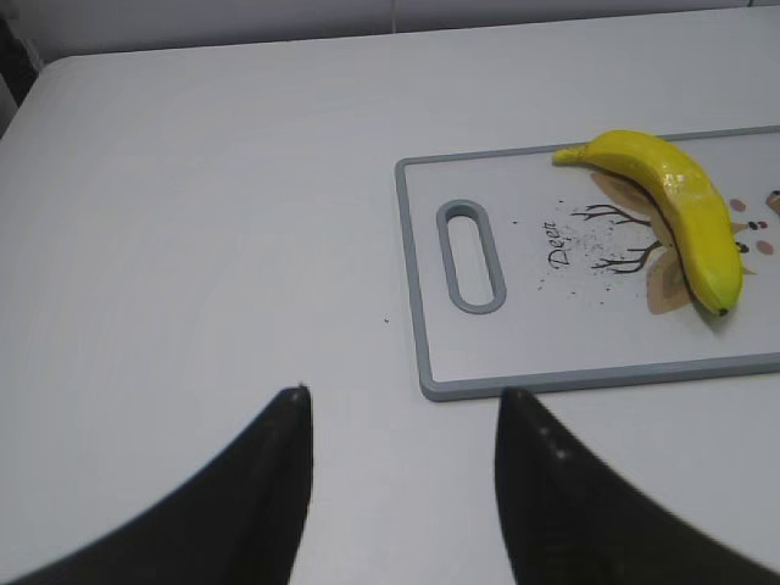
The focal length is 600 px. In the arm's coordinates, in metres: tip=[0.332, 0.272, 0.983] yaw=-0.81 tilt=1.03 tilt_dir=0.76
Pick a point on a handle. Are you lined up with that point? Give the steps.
Handle: at (458, 207)
Spot straight below the gripper: below the image
Offset right in the image ≈ 0.047 m
Offset up in the image ≈ 0.287 m
Image right, in the arm's axes = (cos(yaw), sin(yaw)) = (cos(-0.81), sin(-0.81)) = (0.689, -0.724)
Image up, in the arm's axes = (-sin(yaw), cos(yaw)) = (0.724, 0.689)
Move = offset right · image right + offset up · image up = 0.047 · (0.689, -0.724) + 0.287 · (0.724, 0.689) = (0.240, 0.164) m
New position = tip + move = (0.332, 0.272) + (0.240, 0.164) = (0.572, 0.436) m
Length of the move = √(0.240² + 0.164²) = 0.291 m
Lined up (within 0.02 m)? 0.291 ≥ 0.02, so no
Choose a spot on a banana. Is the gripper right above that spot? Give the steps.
Banana: at (689, 201)
Spot straight below the gripper: below the image
Offset right in the image ≈ 0.204 m
Offset up in the image ≈ 0.258 m
Image right, in the arm's axes = (cos(yaw), sin(yaw)) = (cos(-0.81), sin(-0.81)) = (0.689, -0.724)
Image up, in the arm's axes = (-sin(yaw), cos(yaw)) = (0.724, 0.689)
Move = offset right · image right + offset up · image up = 0.204 · (0.689, -0.724) + 0.258 · (0.724, 0.689) = (0.327, 0.030) m
New position = tip + move = (0.332, 0.272) + (0.327, 0.030) = (0.659, 0.302) m
Length of the move = √(0.327² + 0.030²) = 0.328 m
Lined up (within 0.02 m)? 0.328 ≥ 0.02, so no
